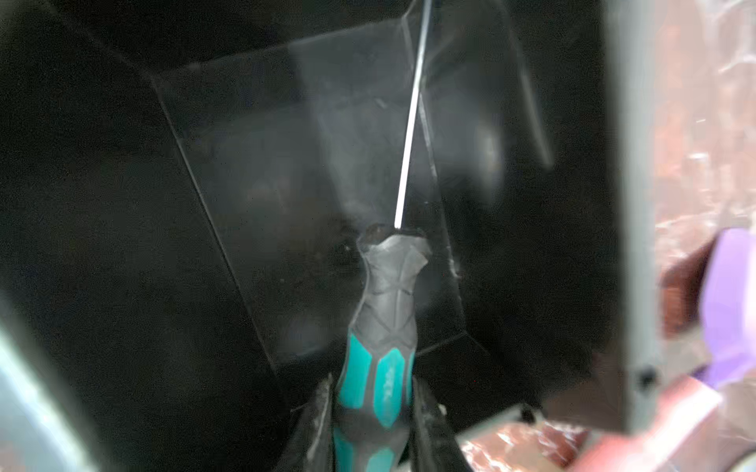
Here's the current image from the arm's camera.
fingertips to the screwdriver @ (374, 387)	0.8 in
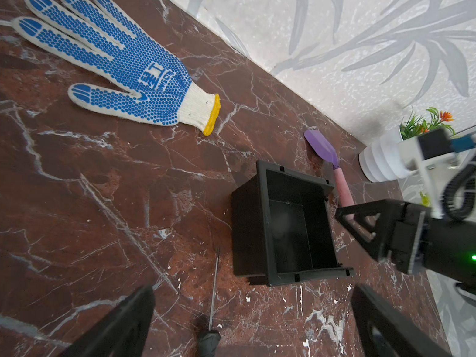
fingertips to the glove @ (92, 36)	12.3 in
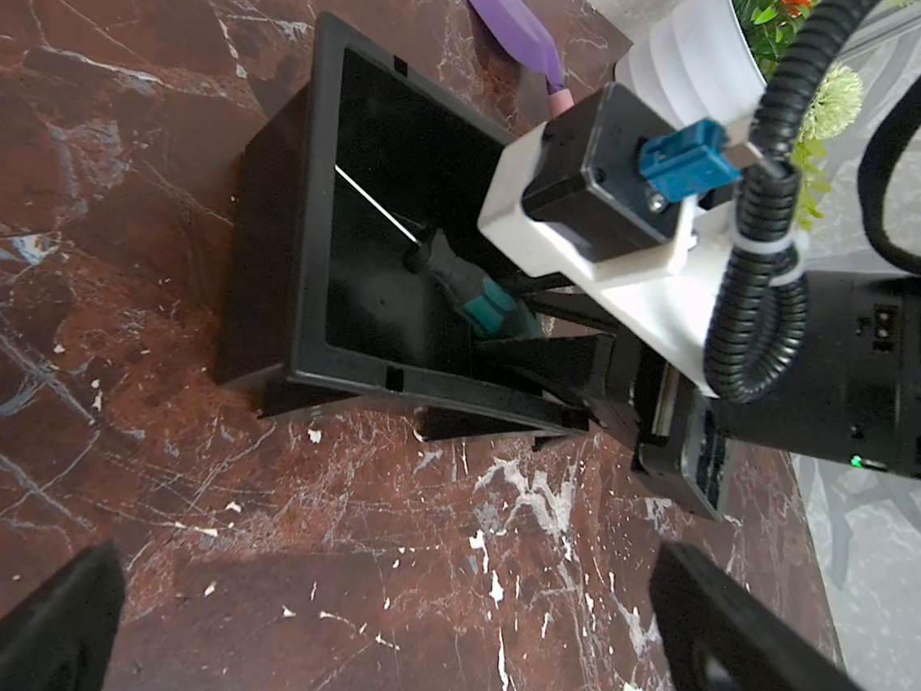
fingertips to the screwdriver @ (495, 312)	6.7 in
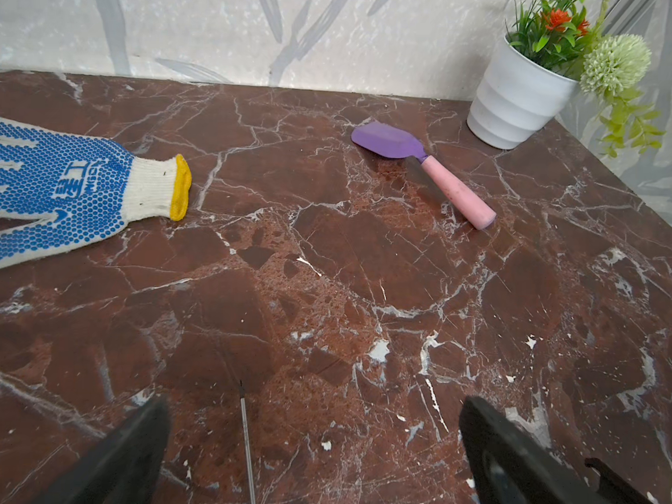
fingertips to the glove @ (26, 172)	12.5 in
